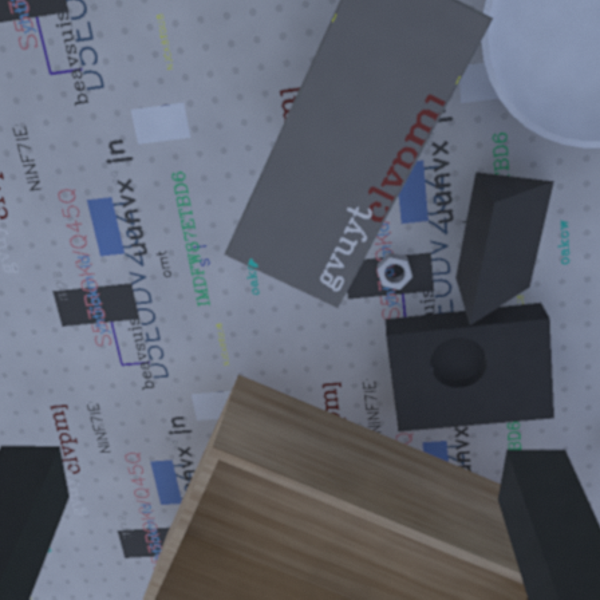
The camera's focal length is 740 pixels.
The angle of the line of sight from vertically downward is 23 deg.
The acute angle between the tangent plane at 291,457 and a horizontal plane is 90 deg.
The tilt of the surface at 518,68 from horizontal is 43 deg.
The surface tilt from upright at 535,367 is 90 deg.
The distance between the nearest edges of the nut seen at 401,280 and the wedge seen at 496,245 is 24 millimeters.
